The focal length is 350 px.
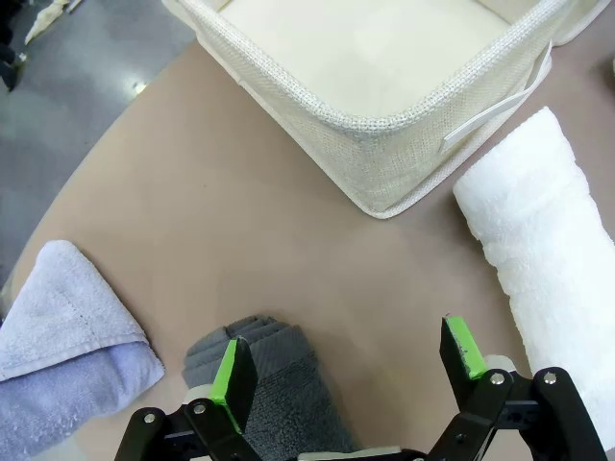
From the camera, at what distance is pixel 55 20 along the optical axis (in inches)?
76.55

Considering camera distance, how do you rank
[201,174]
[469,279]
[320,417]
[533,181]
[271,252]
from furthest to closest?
[201,174]
[271,252]
[469,279]
[320,417]
[533,181]

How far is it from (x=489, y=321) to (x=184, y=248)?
0.246 m

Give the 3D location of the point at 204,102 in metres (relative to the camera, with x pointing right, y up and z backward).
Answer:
(-0.092, 0.121, -0.294)

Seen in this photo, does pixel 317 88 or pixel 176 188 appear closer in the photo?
pixel 317 88

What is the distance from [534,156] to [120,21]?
91.82 inches

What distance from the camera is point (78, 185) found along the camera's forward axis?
32.8 cm

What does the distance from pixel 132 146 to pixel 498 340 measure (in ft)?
1.192

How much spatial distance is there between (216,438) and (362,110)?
238mm

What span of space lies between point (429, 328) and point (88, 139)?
74.33 inches

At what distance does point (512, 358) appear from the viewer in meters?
0.206

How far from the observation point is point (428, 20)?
9.70 inches

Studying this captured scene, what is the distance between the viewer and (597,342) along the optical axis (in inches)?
5.21

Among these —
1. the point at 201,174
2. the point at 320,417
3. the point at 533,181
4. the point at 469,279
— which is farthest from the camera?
the point at 201,174

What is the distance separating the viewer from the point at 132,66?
1.532m

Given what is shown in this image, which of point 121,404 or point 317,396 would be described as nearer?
point 317,396

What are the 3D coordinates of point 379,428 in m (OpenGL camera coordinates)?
(0.054, -0.143, -0.225)

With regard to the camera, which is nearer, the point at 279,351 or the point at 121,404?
the point at 279,351

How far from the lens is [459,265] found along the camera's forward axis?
0.739ft

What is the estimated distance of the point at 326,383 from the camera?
9.42 inches

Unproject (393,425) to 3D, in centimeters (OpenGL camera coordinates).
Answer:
(6.5, -14.0, -22.2)

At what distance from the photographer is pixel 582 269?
140 mm

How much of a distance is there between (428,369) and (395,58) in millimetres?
239
